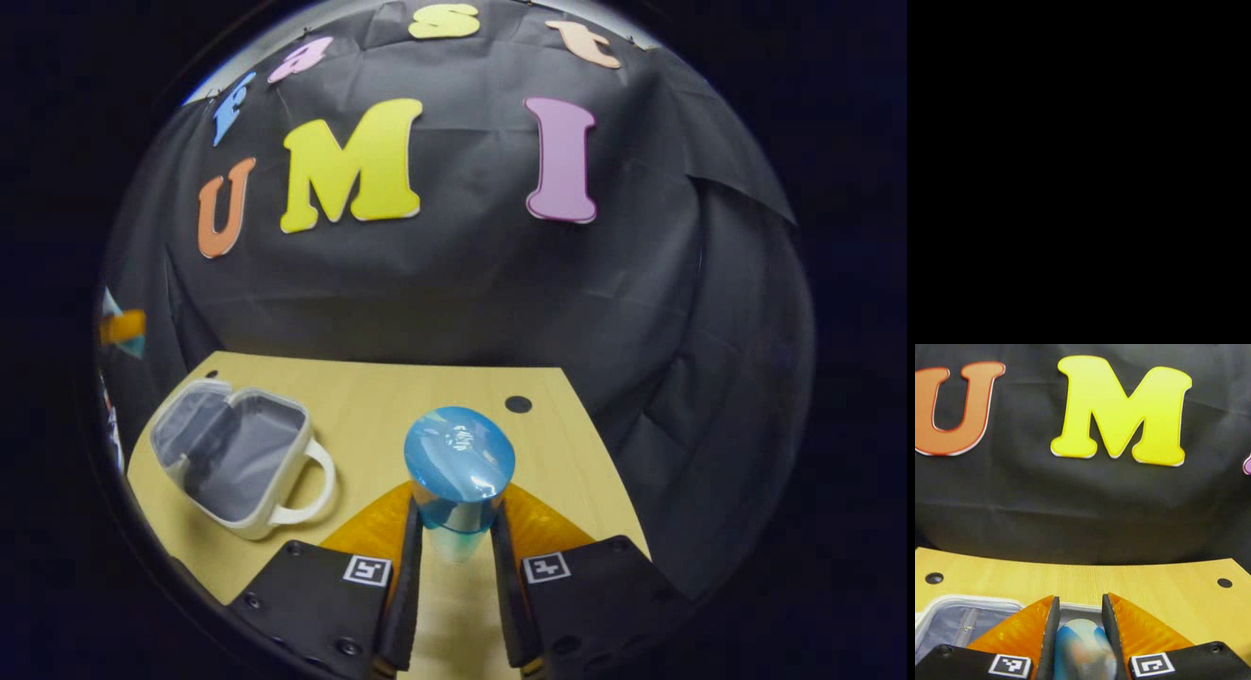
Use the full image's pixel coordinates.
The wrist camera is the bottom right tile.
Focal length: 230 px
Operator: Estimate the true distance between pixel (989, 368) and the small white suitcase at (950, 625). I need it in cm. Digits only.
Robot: 61.1
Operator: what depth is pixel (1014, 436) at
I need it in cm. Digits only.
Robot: 47.0
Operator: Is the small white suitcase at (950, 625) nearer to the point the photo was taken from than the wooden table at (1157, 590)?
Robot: Yep
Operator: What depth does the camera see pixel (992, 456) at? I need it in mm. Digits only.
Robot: 481
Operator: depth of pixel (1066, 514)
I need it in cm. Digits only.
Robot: 55.5
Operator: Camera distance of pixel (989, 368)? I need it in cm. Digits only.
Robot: 39.6
